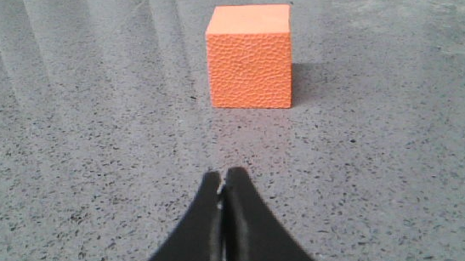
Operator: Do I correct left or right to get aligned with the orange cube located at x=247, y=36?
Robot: right
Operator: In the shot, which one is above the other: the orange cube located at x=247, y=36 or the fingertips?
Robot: the orange cube located at x=247, y=36
